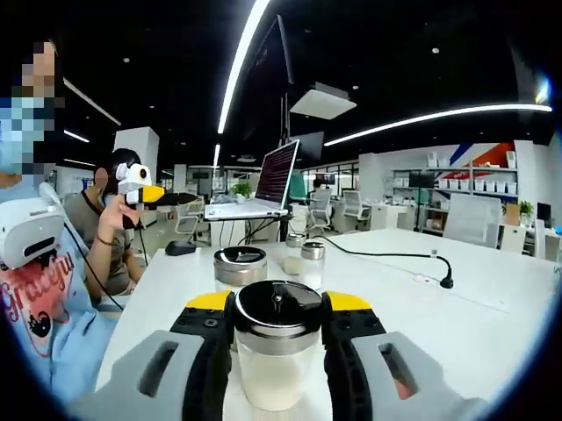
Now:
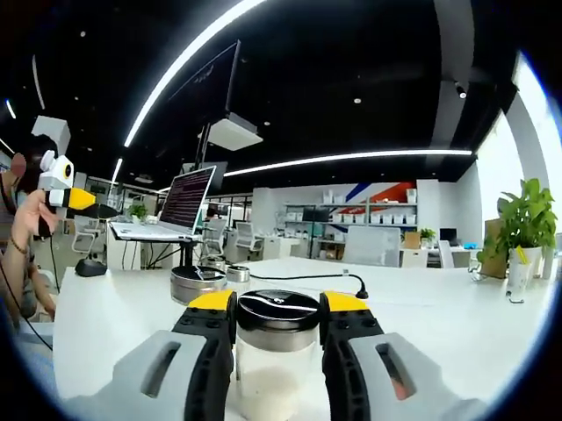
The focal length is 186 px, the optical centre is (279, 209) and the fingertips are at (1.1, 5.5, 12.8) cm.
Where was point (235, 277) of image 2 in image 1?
[310, 255]
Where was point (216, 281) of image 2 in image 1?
[252, 263]
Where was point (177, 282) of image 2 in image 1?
[218, 265]
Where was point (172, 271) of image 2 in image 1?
[222, 252]
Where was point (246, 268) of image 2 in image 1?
[321, 245]
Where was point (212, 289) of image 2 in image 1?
[248, 272]
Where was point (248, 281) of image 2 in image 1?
[323, 258]
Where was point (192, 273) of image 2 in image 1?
[237, 255]
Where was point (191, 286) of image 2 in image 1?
[228, 268]
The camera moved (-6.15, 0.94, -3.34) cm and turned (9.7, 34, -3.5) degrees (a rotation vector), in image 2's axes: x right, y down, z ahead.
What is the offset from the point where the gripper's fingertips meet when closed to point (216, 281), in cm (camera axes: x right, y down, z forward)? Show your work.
In image 1: (252, 263)
Lens distortion: small
Without the rotation = (252, 263) rotated by (-9.7, -34, 3.5) degrees = (93, 321)
Parallax in x = 93 − 216 = -123 px
Pixels from centre = 93 − 279 = -186 px
Depth = (focal length × move right − pixels from centre × move ahead) ÷ parallax = (186 × (-6.15) − (-186) × (-3.34)) ÷ (-123) = (-1143.9 − 621.24) ÷ (-123) = -1765.14 ÷ (-123) = 14.4 cm
Right of the camera ≈ -5.3 cm
Down from the camera ≈ 6.1 cm
From the fingertips = (right, down, depth) − fingertips = (-5.3, 6.1, 14.4) − (1.1, 5.5, 12.8) = (-6.4, 0.6, 1.6) cm
Would closing now pinch that exact spot? no
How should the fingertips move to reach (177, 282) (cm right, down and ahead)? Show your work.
In image 1: (218, 265)
Lens distortion: significant, but it mostly cancels in the depth
Without the rotation = (218, 265) rotated by (-9.7, -34, 3.5) degrees = (12, 338)
Parallax in x = 12 − 177 = -165 px
Pixels from centre = 12 − 279 = -267 px
Depth = (focal length × move right − pixels from centre × move ahead) ÷ parallax = (186 × (-6.15) − (-267) × (-3.34)) ÷ (-165) = (-1143.9 − 891.78) ÷ (-165) = -2035.68 ÷ (-165) = 12.3 cm
Right of the camera ≈ -8.1 cm
Down from the camera ≈ 5.8 cm
From the fingertips = (right, down, depth) − fingertips = (-8.1, 5.8, 12.3) − (1.1, 5.5, 12.8) = (-9.2, 0.3, -0.5) cm
Would closing now pinch that exact spot? no
